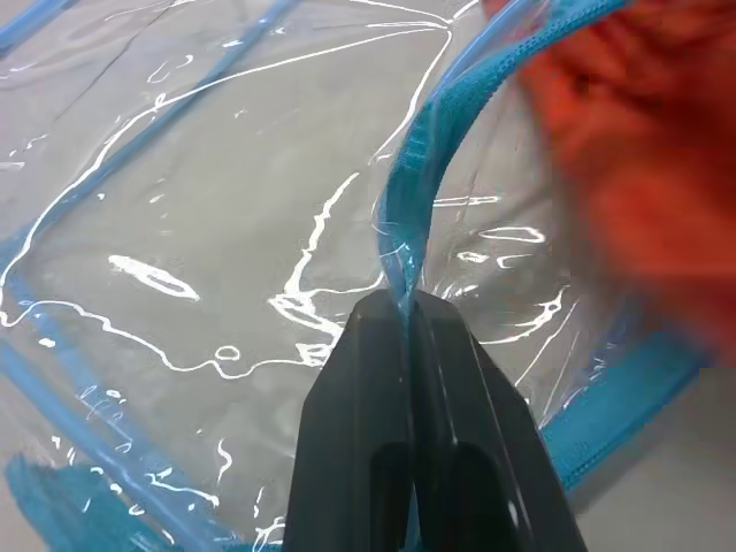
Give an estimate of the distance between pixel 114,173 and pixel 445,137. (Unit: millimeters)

169 mm

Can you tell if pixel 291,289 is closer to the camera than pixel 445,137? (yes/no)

no

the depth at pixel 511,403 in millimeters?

65 mm

